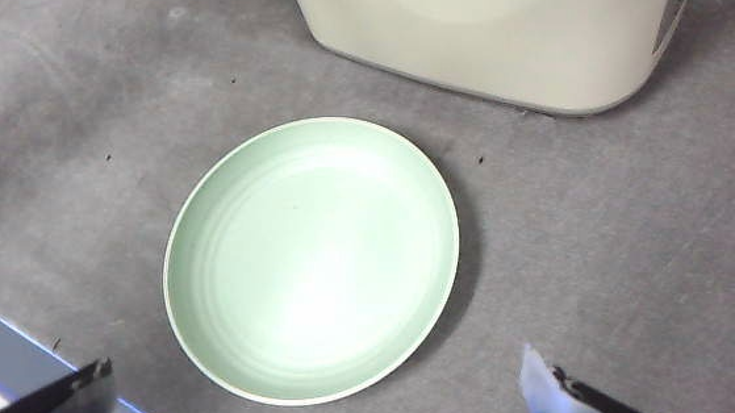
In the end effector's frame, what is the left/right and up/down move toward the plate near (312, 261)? left 0.8 cm, down 7.1 cm
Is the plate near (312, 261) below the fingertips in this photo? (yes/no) no
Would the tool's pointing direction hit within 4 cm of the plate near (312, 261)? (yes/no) no
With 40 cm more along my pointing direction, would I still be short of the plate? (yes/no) no
